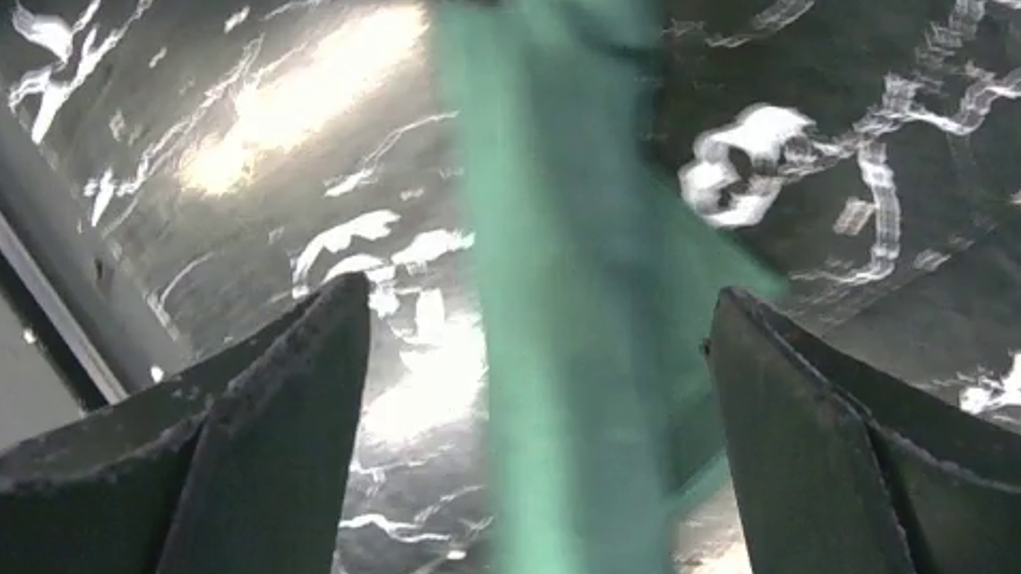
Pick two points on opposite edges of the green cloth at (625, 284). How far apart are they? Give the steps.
Actual size ≈ 8.5 cm
Edge pixels: (482, 297), (767, 272)
Size in pixels = √((767 − 482)² + (297 − 272)²) = 286 px
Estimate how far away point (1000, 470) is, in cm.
6.7
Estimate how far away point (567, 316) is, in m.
0.221
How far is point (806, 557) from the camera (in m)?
0.095
